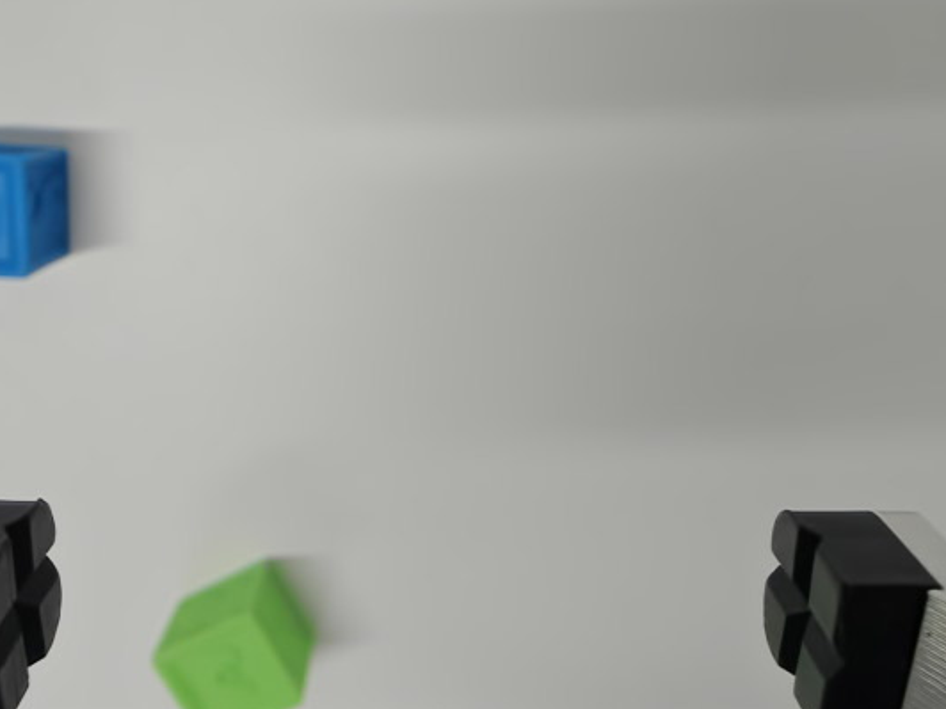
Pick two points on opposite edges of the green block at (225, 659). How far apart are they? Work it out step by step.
Real span: about 7.8 cm
Opposite edges: (170, 689), (308, 617)
Span in the image = sqrt((308 - 170)^2 + (689 - 617)^2) = 156 px
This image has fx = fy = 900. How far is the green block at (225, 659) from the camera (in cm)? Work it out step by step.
Distance from the camera = focal length * real span / span in the image = 900 * 7.8 / 156 = 45.0 cm
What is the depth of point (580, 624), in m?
0.485
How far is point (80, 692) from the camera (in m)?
0.492
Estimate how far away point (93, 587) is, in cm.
47.9
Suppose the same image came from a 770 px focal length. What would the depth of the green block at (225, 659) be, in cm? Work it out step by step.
Distance from the camera = focal length * real span / span in the image = 770 * 7.8 / 156 = 38.5 cm
